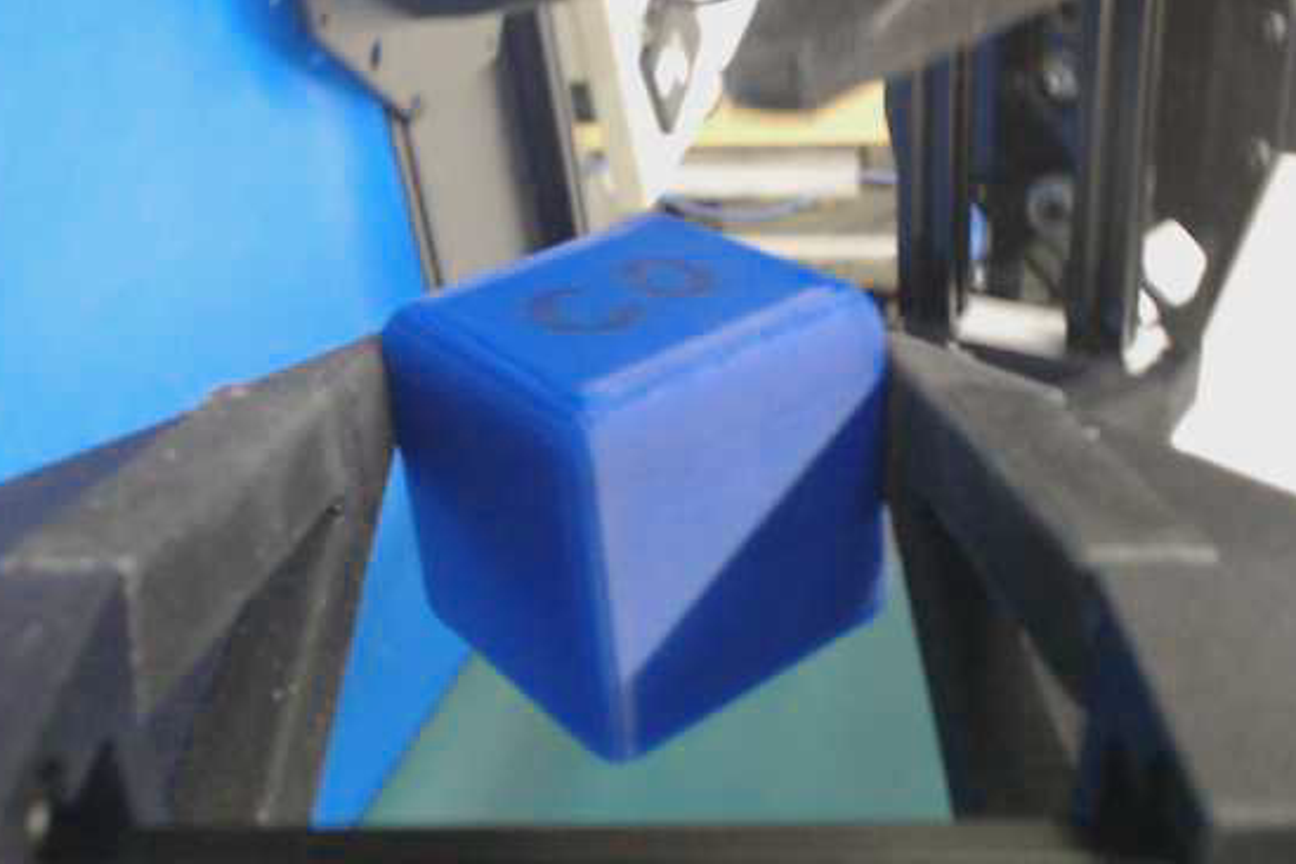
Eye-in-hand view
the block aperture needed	5.0 cm
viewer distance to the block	13.0 cm
